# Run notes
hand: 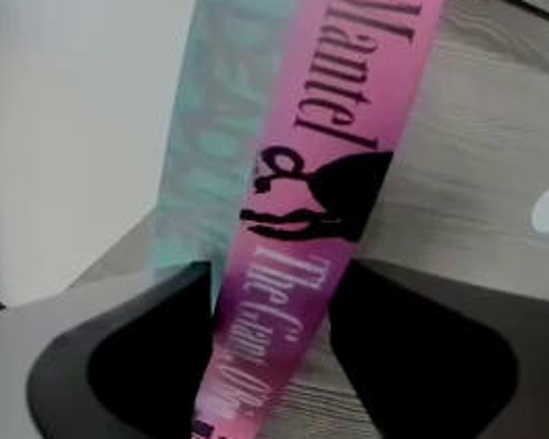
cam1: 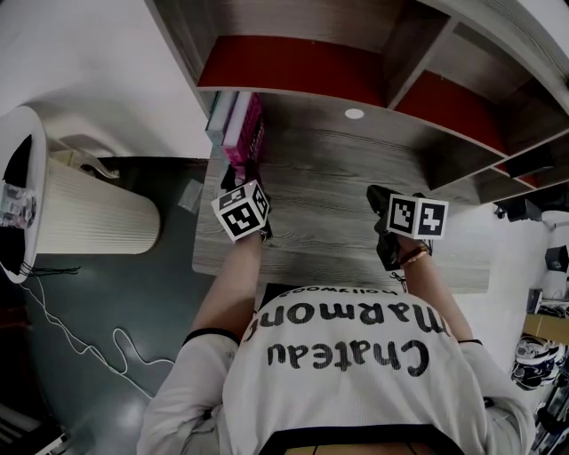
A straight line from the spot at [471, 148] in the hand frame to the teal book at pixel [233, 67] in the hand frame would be 24 centimetres long.
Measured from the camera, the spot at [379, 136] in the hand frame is 7 centimetres away.
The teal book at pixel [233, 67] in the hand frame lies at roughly 8 centimetres from the camera.
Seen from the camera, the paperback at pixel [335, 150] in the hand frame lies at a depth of 7 centimetres.
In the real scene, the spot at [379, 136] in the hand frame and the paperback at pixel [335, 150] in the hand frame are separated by 1 centimetre, point to point.
